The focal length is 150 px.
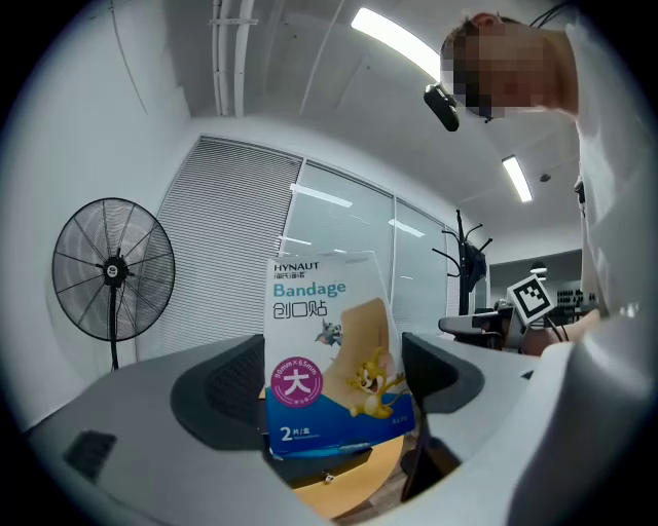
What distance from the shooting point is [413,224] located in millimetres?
1589

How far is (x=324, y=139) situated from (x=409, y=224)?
127.3cm

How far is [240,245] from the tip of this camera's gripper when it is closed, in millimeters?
1090

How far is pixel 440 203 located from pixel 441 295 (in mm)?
1282

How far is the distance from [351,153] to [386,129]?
664 mm

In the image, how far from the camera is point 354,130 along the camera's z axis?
1471 mm

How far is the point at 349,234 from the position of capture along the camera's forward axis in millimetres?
1282

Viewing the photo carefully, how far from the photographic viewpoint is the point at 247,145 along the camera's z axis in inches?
41.76

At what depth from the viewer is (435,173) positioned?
184.5 centimetres

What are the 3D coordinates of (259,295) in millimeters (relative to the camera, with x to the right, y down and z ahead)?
(-483, 225, 988)

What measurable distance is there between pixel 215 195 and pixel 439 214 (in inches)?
98.56

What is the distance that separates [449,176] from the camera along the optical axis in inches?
72.07

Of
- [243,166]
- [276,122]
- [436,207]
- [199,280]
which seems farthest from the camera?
[436,207]

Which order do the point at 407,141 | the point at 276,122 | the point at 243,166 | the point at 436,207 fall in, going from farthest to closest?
the point at 436,207
the point at 407,141
the point at 276,122
the point at 243,166

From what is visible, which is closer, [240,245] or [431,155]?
[240,245]

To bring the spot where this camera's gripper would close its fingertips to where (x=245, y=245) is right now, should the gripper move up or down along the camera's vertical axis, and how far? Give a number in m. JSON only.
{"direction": "up", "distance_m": 0.175}

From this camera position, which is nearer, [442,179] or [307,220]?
[307,220]

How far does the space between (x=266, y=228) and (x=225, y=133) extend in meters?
1.049

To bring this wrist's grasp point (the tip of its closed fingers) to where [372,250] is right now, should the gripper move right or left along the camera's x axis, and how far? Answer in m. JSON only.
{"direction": "right", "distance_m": 0.367}

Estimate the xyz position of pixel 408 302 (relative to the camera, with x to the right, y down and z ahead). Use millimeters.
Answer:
(774, 399, 1414)

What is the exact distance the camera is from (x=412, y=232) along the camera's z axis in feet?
5.124

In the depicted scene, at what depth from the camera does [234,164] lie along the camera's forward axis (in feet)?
3.329

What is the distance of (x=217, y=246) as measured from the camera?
3.021 ft

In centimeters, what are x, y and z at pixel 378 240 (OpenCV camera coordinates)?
(44.5, -19.9, 138.2)

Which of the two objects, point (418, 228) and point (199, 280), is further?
point (418, 228)

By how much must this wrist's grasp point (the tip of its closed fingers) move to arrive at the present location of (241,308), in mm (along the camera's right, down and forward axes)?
(-606, 257, 821)

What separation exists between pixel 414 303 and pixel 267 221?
1.554 m
